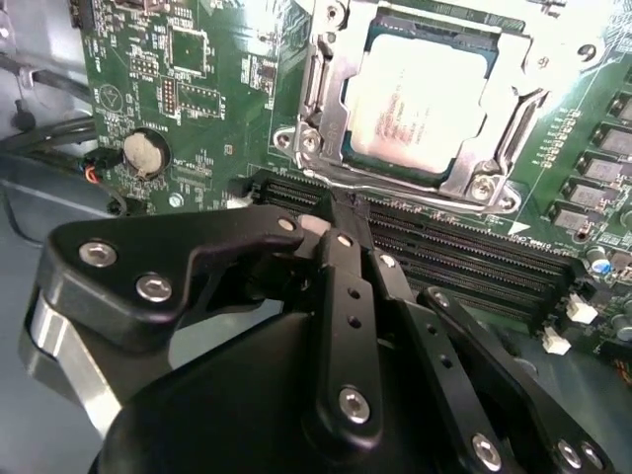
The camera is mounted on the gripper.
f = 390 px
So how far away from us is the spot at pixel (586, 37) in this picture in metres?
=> 0.120 metres.
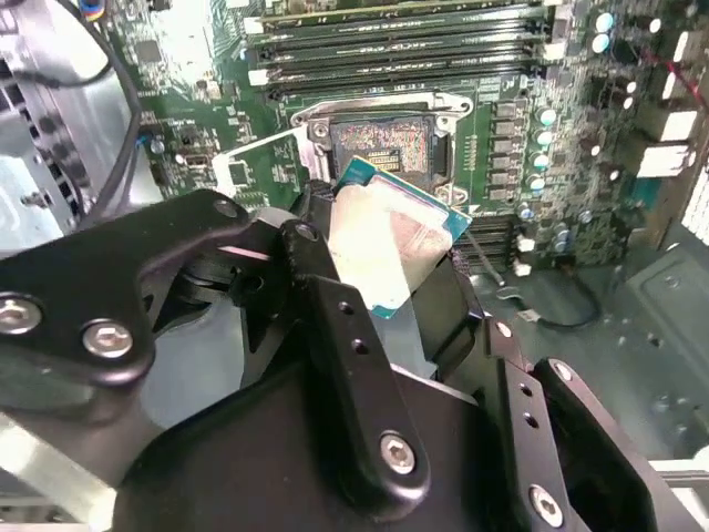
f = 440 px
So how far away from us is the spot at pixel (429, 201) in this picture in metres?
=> 0.138 metres.
